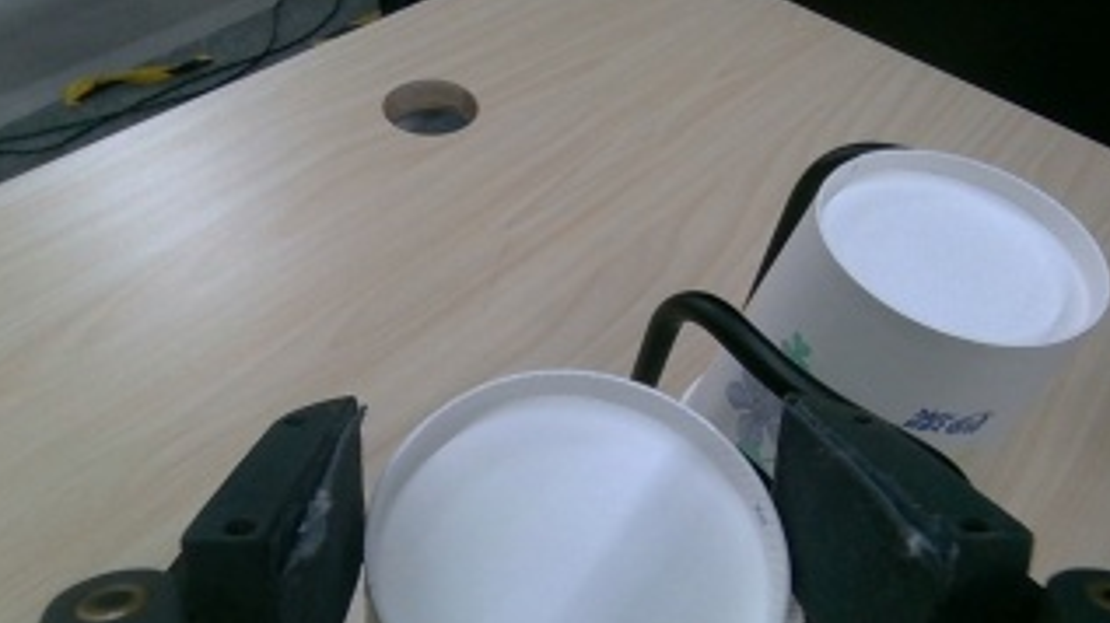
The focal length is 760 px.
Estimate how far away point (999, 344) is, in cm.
12.6
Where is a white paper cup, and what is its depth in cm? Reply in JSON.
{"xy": [583, 582], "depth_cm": 8.4}
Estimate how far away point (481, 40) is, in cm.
43.3
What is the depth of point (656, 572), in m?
0.085
